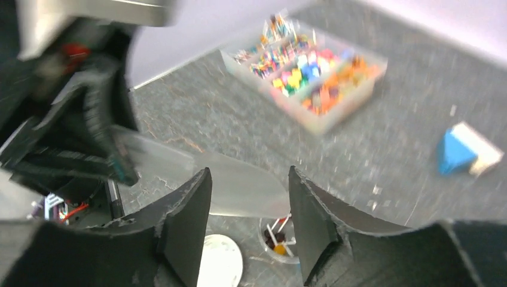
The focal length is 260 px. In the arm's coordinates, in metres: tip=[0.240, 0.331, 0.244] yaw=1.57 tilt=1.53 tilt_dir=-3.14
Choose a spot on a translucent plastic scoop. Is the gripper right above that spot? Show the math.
Translucent plastic scoop: pixel (249, 194)
Going straight down, the gripper lands at: (283, 264)
Gap right in the picture ≈ -0.018 m
Gap up in the picture ≈ 0.033 m
Picture right, in the arm's axes = (cos(yaw), sin(yaw)) = (cos(1.57), sin(1.57)) = (0.001, 1.000)
Picture up, in the arm's axes = (-sin(yaw), cos(yaw)) = (-1.000, 0.001)
Move = gap right × picture right + gap up × picture up = -0.018 × (0.001, 1.000) + 0.033 × (-1.000, 0.001) = (-0.033, -0.018) m
Target = tip + move = (0.240, 0.331) + (-0.033, -0.018) = (0.207, 0.313) m
Distance to move = √((-0.033)² + (-0.018)²) = 0.038 m
Lined up (within 0.02 m)? 0.038 ≥ 0.02, so no
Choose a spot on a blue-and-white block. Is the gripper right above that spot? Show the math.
Blue-and-white block: pixel (467, 152)
Going straight down, the gripper lands at: (283, 264)
Gap right in the picture ≈ 0.260 m
Gap up in the picture ≈ 0.122 m
Picture right, in the arm's axes = (cos(yaw), sin(yaw)) = (cos(1.57), sin(1.57)) = (0.001, 1.000)
Picture up, in the arm's axes = (-sin(yaw), cos(yaw)) = (-1.000, 0.001)
Move = gap right × picture right + gap up × picture up = 0.260 × (0.001, 1.000) + 0.122 × (-1.000, 0.001) = (-0.122, 0.260) m
Target = tip + move = (0.240, 0.331) + (-0.122, 0.260) = (0.118, 0.591) m
Distance to move = √((-0.122)² + 0.260²) = 0.287 m
Lined up (within 0.02 m)? 0.287 ≥ 0.02, so no
